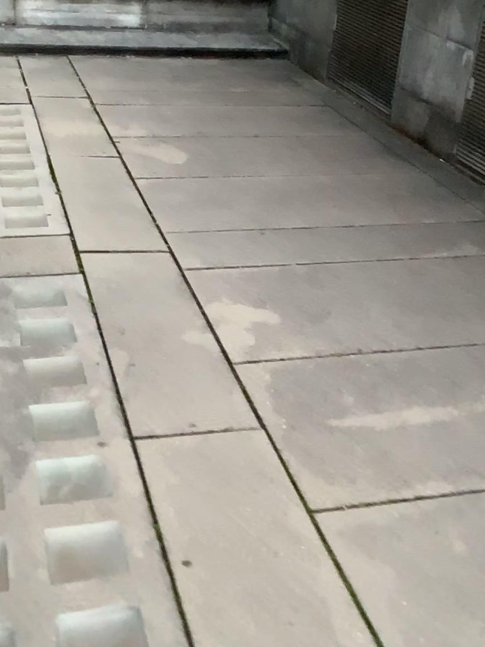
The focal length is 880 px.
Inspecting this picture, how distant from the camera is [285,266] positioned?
365cm

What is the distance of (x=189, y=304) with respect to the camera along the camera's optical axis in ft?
10.8

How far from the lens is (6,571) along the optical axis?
2036 mm

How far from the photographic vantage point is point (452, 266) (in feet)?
12.4

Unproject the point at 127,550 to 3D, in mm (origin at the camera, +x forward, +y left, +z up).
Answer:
(2131, 273, -534)

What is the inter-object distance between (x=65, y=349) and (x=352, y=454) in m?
1.01

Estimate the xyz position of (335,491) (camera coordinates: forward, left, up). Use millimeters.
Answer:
(2393, -247, -445)

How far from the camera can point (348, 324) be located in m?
3.23

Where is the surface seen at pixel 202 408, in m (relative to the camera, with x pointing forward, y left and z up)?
(2.68, 0.12, -0.25)

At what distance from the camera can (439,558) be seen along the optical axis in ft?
7.19

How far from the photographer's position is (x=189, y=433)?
2.56 m

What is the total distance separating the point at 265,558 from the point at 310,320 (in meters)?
1.25

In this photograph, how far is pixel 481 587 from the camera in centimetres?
211

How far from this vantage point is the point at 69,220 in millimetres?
3888
